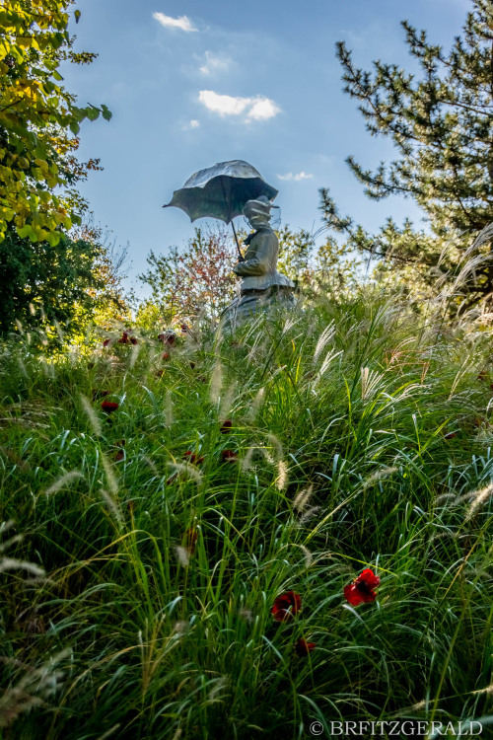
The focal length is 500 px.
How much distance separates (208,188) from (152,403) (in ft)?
24.2

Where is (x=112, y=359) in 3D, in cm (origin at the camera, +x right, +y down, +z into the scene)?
(-89, -7, 335)

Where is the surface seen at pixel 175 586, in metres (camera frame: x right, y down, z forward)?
(-0.20, 0.60, 1.39)

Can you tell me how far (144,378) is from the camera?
340 centimetres

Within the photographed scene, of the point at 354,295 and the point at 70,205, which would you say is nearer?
the point at 354,295

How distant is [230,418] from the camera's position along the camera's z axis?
2439 millimetres

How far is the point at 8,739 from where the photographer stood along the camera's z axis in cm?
105

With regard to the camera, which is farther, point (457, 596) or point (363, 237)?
point (363, 237)

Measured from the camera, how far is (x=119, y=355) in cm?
435

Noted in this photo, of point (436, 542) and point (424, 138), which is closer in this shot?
point (436, 542)

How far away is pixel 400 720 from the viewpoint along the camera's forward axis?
50.1 inches

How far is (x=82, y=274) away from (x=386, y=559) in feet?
41.8

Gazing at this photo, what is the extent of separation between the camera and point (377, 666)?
1318 millimetres

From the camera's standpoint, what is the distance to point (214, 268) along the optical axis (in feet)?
54.7

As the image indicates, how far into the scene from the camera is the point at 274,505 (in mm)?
2027

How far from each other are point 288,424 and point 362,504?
0.56 metres

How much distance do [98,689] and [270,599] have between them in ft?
1.58

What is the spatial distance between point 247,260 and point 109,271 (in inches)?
589

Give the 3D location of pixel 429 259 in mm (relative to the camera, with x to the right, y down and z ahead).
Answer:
(3415, -2053, 9344)

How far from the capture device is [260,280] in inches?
281

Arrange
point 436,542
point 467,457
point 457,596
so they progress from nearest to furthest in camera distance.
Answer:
point 457,596
point 436,542
point 467,457

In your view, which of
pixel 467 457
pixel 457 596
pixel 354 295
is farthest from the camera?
pixel 354 295

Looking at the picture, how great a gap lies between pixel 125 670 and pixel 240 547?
75cm
